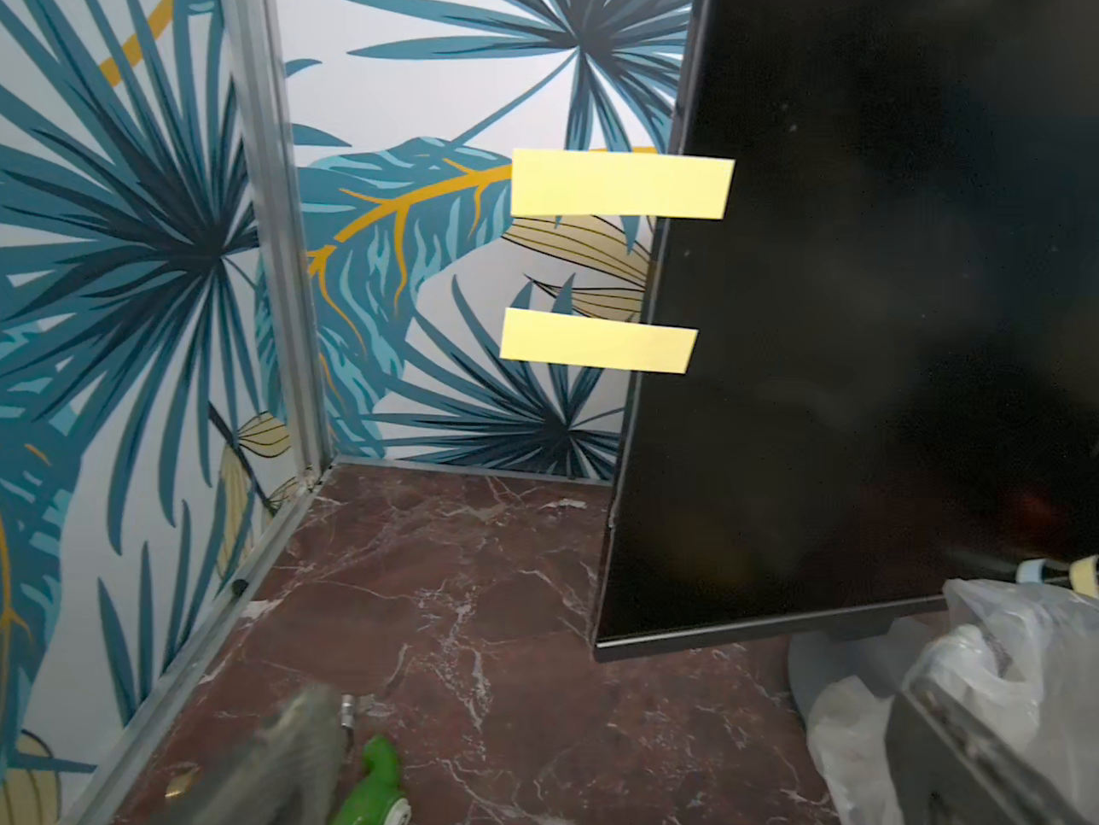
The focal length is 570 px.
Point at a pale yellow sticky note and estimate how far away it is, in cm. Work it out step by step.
Location: (606, 184)
Endpoints: (512, 183), (728, 188)
Span in the image = sqrt((728 - 512)^2 + (188 - 183)^2) = 216 px
Physical span: about 7.4 cm
Distance from the camera = focal length * physical span / span in the image = 570 * 7.4 / 216 = 19.5 cm
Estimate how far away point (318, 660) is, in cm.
48.8
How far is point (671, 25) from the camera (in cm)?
55.0
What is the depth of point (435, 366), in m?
0.699
